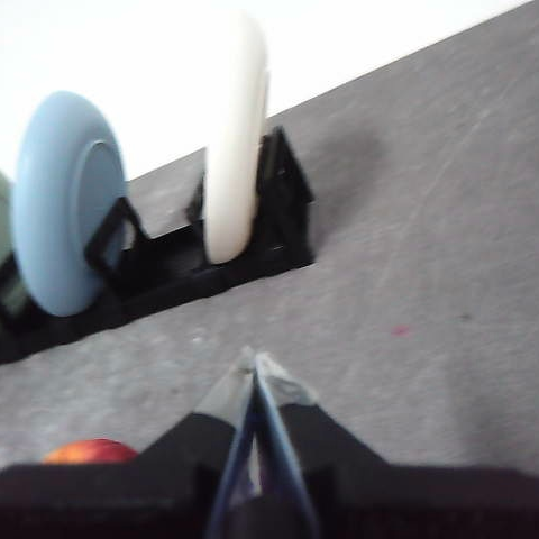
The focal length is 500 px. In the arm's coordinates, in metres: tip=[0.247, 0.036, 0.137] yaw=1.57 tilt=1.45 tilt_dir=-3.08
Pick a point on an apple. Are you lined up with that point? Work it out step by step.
Apple: pixel (98, 449)
Going straight down, the gripper lands: below the image
Offset right in the image ~ -0.111 m
Offset up in the image ~ 0.064 m
Image right, in the arm's axes = (cos(yaw), sin(yaw)) = (cos(1.57), sin(1.57)) = (0.001, 1.000)
Image up, in the arm's axes = (-sin(yaw), cos(yaw)) = (-1.000, 0.001)
Move = offset right * image right + offset up * image up = -0.111 * (0.001, 1.000) + 0.064 * (-1.000, 0.001) = (-0.064, -0.111) m
New position = tip + move = (0.247, 0.036) + (-0.064, -0.111) = (0.183, -0.075) m
Length of the move = sqrt((-0.064)**2 + (-0.111)**2) = 0.128 m
Lined up (within 0.02 m)? 0.128 >= 0.02, so no
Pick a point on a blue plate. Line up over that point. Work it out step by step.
Blue plate: pixel (71, 179)
Going straight down, the gripper lands: below the image
Offset right in the image ~ -0.142 m
Offset up in the image ~ 0.259 m
Image right, in the arm's axes = (cos(yaw), sin(yaw)) = (cos(1.57), sin(1.57)) = (0.001, 1.000)
Image up, in the arm's axes = (-sin(yaw), cos(yaw)) = (-1.000, 0.001)
Move = offset right * image right + offset up * image up = -0.142 * (0.001, 1.000) + 0.259 * (-1.000, 0.001) = (-0.259, -0.142) m
New position = tip + move = (0.247, 0.036) + (-0.259, -0.142) = (-0.012, -0.106) m
Length of the move = sqrt((-0.259)**2 + (-0.142)**2) = 0.295 m
Lined up to begin with (within 0.02 m)? 0.295 >= 0.02, so no
